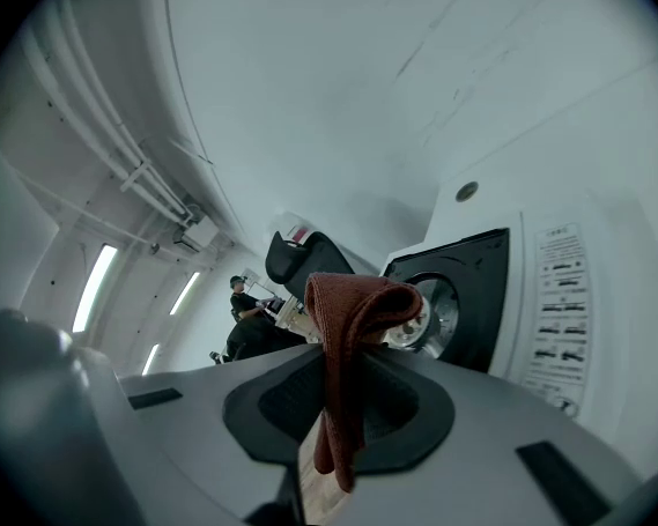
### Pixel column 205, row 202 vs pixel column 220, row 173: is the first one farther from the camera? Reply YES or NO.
YES.

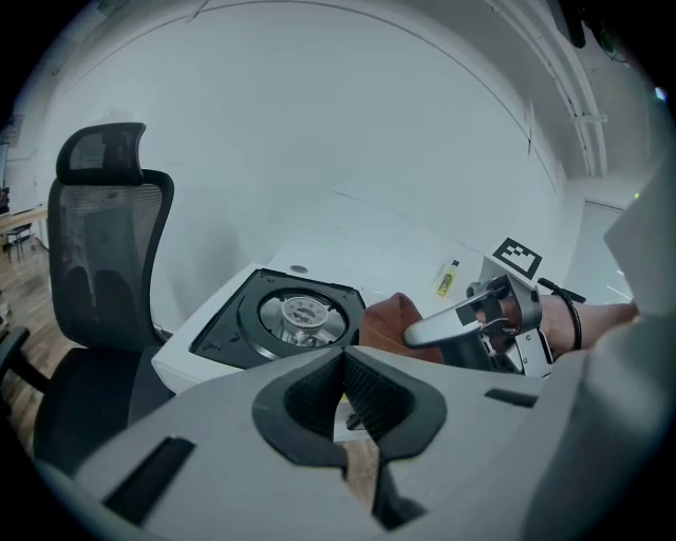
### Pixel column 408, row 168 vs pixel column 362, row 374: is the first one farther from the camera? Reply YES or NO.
YES.

